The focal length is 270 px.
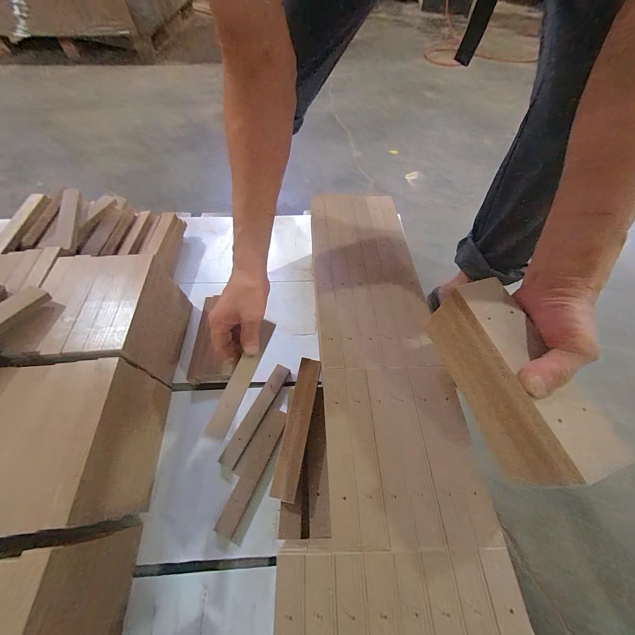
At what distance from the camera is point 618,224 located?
9.25 inches

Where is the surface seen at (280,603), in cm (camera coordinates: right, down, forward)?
(-3.3, 25.5, 24.0)

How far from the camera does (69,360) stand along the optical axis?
353 mm

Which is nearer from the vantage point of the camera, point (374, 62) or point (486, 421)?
point (486, 421)

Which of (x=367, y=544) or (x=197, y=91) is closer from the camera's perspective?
(x=367, y=544)

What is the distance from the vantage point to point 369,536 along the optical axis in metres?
0.254

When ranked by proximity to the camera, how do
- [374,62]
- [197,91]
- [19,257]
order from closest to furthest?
1. [19,257]
2. [374,62]
3. [197,91]

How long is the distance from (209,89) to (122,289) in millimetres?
2220

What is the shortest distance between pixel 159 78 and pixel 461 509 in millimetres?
2446

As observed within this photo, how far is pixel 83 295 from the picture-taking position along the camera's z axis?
0.411m

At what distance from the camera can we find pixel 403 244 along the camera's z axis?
467 mm

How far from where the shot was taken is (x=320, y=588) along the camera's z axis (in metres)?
0.234

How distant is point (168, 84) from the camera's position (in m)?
1.705

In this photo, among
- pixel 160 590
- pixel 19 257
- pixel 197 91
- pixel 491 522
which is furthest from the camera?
pixel 197 91

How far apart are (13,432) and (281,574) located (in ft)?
1.115

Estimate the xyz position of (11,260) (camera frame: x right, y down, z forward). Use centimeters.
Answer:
(-52.7, -9.9, 46.3)

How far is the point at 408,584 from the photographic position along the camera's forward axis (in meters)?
0.237

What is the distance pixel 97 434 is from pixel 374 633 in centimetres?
33.4

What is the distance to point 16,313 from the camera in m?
0.367

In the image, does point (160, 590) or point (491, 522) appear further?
point (160, 590)

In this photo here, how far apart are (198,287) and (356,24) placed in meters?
0.556

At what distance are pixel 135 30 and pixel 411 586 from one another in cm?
300.9

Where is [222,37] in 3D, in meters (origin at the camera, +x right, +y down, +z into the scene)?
(-0.098, -0.290, 0.278)
